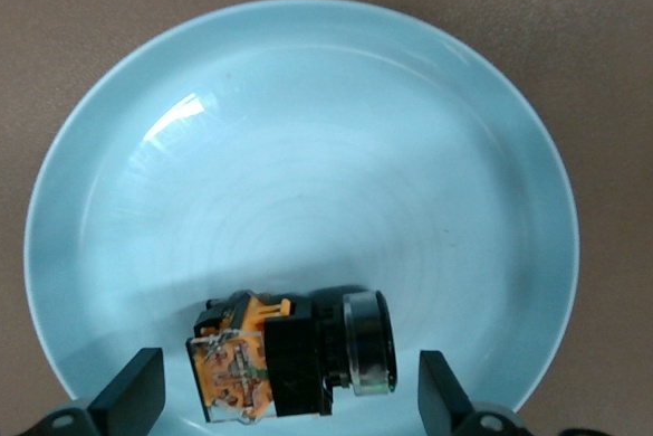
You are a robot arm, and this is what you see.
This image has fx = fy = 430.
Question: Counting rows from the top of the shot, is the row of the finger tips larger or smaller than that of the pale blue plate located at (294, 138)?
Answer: The row number is larger for the finger tips.

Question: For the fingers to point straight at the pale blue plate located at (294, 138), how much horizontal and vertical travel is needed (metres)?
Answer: Shift 0.002 metres to the right and 0.087 metres up.

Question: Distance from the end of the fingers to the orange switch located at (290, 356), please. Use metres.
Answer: Distance is 0.031 metres.

